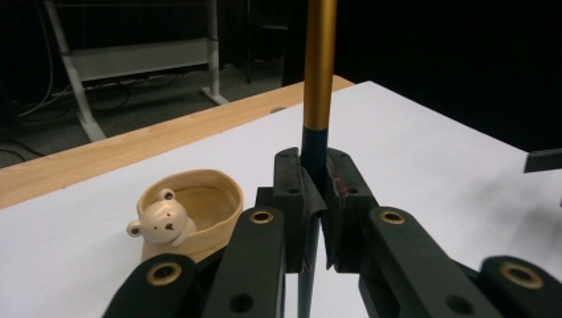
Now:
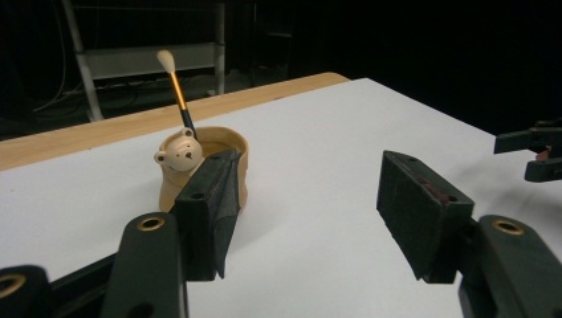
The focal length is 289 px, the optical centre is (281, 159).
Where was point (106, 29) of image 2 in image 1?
[93, 28]
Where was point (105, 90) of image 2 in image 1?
[95, 91]
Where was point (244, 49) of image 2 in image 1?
[238, 43]
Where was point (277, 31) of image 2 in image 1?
[272, 23]
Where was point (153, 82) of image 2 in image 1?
[145, 81]
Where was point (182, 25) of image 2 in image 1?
[173, 21]
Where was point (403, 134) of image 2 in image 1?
[413, 149]
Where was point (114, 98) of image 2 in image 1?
[105, 99]
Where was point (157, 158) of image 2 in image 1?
[130, 231]
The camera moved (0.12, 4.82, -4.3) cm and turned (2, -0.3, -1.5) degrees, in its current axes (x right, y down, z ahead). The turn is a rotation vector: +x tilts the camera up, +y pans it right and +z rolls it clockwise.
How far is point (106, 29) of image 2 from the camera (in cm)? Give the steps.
Same point in image 1: (93, 28)
Lens distortion: small
Corrected for the turn = (93, 28) rotated by (-2, 0.3, 1.5) degrees = (101, 36)
Parallax in y = 36 − 29 = 7 px, too small to triangulate
Depth ≈ 149.1 cm
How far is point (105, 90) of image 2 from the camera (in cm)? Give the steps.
Same point in image 1: (95, 91)
Lens distortion: small
Corrected for the turn = (95, 91) rotated by (-2, 0.3, 1.5) degrees = (100, 97)
Parallax in y = 97 − 90 = 7 px, too small to triangulate
Depth ≈ 187.4 cm
